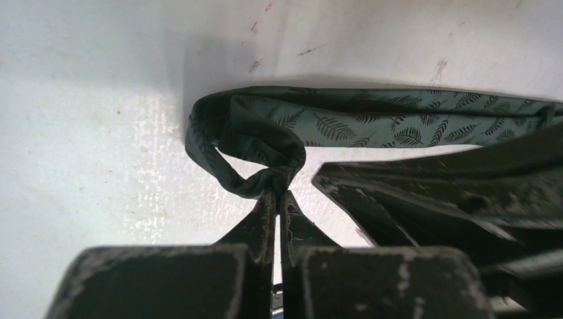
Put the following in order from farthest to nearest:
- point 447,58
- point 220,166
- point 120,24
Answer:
1. point 447,58
2. point 220,166
3. point 120,24

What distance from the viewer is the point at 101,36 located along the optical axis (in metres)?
0.120

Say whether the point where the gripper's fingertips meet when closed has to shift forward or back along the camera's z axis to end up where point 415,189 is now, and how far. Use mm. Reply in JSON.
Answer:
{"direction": "back", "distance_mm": 25}

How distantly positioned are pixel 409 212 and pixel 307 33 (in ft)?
0.354

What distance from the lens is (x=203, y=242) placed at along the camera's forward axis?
0.230m

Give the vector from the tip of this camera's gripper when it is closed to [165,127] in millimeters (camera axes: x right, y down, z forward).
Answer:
(-62, -36, 7)

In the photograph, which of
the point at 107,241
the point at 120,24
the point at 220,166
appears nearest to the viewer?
the point at 120,24

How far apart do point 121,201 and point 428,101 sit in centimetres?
23.9

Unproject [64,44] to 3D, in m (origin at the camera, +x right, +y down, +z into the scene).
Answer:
(-0.090, -0.047, 0.116)

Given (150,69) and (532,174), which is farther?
(150,69)

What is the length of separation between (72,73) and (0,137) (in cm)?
4.5

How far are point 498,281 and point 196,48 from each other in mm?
163

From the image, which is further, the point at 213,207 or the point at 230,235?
the point at 213,207

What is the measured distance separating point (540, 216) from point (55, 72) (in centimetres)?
18.9

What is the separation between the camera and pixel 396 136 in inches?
9.13

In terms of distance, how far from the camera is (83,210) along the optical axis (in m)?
0.166

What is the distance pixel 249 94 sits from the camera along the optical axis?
16.3cm

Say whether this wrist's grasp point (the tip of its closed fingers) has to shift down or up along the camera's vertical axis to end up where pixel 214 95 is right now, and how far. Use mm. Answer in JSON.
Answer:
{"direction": "up", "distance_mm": 53}

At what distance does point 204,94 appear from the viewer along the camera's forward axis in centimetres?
15.5

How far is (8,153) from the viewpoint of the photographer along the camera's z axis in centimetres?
13.2

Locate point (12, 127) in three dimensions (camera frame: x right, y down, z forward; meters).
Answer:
(-0.121, -0.015, 0.126)

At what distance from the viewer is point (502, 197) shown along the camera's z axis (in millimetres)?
101

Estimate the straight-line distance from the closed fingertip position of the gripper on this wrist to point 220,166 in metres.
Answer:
0.034

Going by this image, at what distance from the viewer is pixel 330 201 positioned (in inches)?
10.69

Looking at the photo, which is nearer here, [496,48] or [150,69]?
[150,69]

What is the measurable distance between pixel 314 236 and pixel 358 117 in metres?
0.133

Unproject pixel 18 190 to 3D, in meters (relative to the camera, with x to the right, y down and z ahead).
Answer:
(-0.135, 0.015, 0.144)
